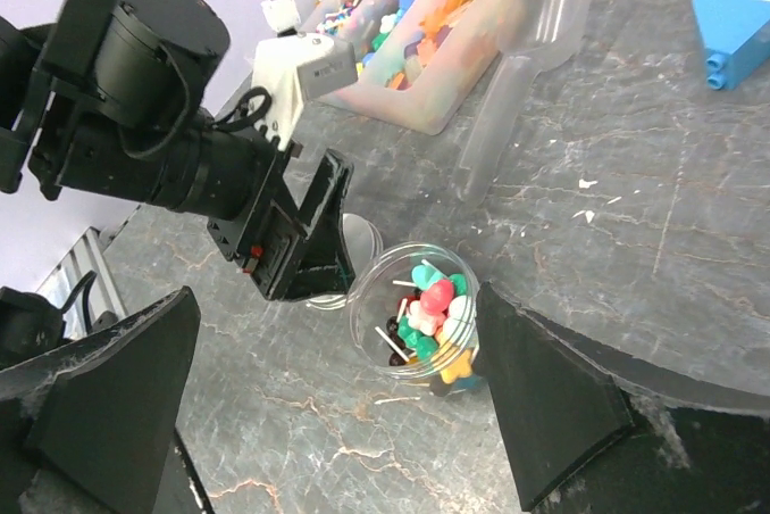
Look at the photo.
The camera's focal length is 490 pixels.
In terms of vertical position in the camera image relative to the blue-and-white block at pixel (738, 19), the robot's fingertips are further down.
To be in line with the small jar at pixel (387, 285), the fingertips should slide 0.03 m to the right.
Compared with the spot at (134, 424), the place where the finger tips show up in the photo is higher.
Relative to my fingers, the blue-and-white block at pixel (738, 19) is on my right.
